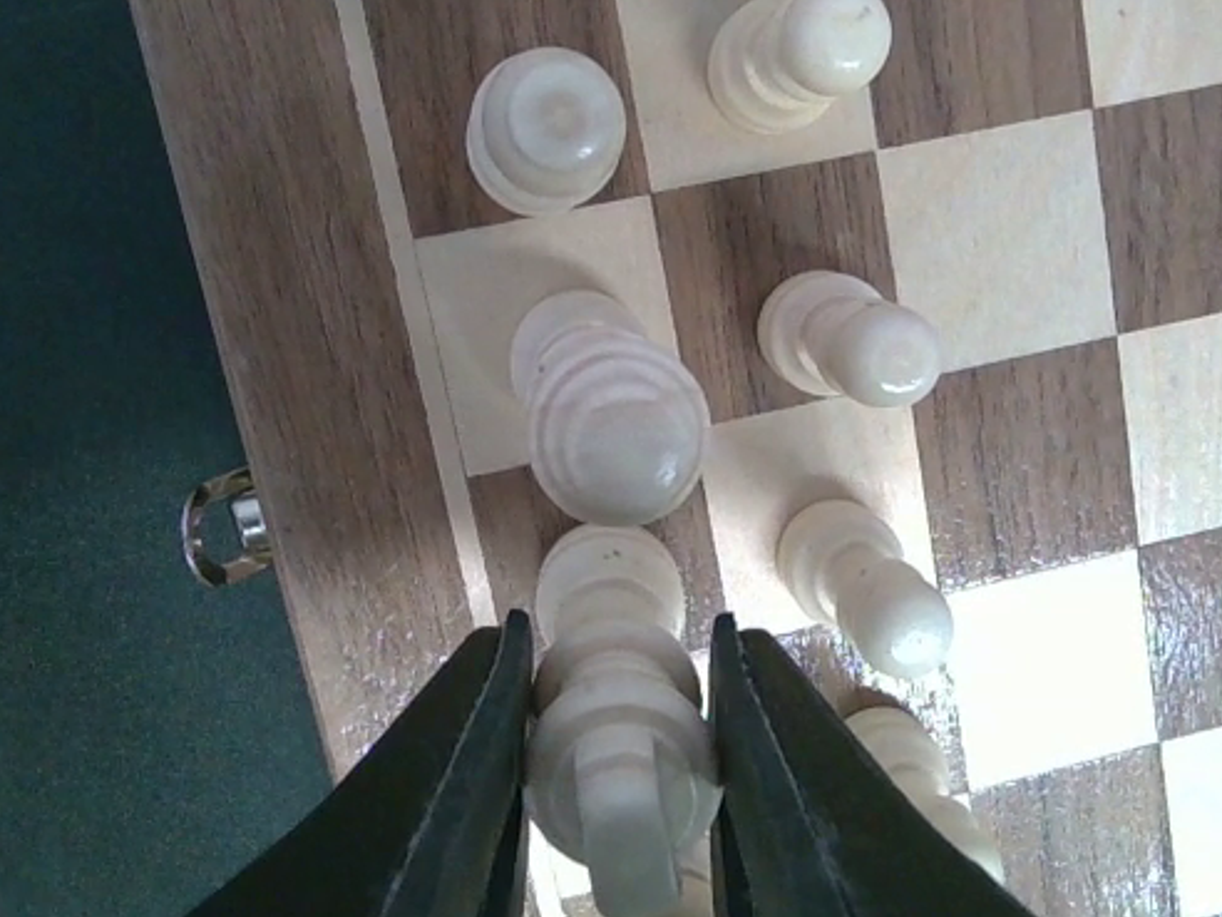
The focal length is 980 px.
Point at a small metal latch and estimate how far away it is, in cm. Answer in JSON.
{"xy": [234, 485], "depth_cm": 13.1}
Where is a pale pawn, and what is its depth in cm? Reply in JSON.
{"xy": [793, 50], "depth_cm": 9.6}
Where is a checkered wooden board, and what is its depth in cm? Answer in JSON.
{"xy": [1123, 150], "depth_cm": 12.8}
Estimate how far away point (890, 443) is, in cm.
13.0
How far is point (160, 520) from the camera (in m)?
0.143
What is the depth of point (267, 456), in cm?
12.0
